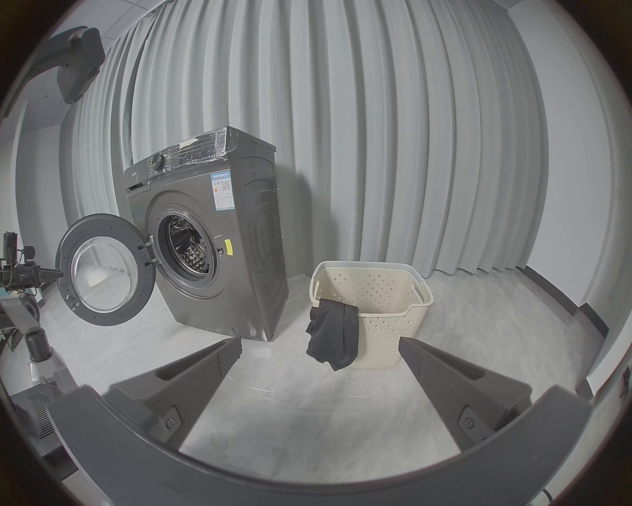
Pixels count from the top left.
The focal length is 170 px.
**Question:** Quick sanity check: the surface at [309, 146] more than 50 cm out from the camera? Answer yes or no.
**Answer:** yes

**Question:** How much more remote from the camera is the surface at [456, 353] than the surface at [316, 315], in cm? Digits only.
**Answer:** 12.1

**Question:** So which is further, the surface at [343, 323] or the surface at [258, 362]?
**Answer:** surface at [258, 362]

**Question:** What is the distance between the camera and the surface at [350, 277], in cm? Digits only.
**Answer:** 70.6

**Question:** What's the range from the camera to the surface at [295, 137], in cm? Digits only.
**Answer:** 88.2

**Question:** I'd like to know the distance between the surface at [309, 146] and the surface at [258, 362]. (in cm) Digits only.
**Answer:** 108.7

